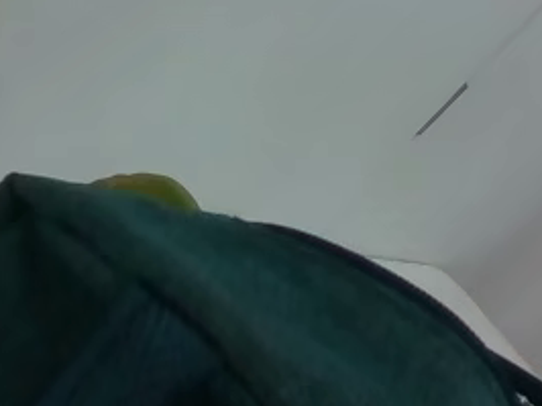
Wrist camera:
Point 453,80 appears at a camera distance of 73.5 cm.
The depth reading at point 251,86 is 61.0 cm.
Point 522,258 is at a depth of 107.4 cm.
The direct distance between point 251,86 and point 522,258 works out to 52.3 cm.
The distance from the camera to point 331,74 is 64.6 cm.
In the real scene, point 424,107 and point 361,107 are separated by 6.0 cm, point to point.
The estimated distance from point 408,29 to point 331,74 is 4.8 cm.
